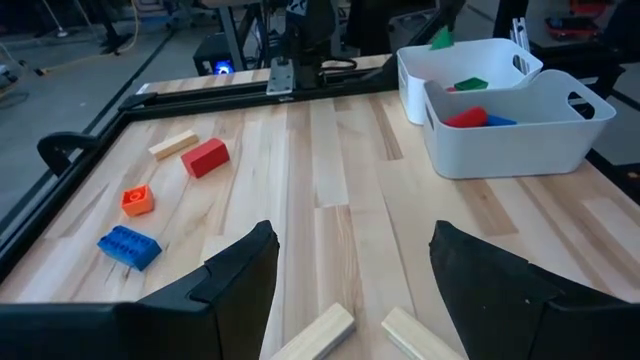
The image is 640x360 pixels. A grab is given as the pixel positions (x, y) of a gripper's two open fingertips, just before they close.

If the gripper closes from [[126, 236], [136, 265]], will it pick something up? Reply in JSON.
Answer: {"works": false, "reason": "too_narrow"}

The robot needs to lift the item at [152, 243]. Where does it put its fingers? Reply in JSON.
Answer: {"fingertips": [[111, 269], [149, 233]]}

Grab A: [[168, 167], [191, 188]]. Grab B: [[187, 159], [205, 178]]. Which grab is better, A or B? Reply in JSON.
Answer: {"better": "B", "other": "misses"}

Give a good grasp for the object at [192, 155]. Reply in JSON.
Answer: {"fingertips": [[181, 166], [223, 166]]}

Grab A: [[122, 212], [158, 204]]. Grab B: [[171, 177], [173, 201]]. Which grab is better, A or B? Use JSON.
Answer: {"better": "A", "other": "misses"}

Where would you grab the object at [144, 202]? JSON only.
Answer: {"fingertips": [[120, 210], [162, 198]]}

